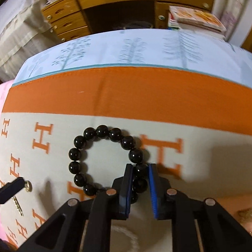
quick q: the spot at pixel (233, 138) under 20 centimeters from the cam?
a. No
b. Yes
b
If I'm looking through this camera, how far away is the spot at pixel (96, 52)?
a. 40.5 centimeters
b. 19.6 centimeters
b
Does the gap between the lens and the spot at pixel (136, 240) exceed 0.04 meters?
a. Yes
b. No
a
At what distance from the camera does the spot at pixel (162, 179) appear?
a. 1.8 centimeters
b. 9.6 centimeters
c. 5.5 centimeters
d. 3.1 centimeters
b
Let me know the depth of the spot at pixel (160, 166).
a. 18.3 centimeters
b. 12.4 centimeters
b
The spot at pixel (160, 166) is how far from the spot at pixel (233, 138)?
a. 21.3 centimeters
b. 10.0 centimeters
b
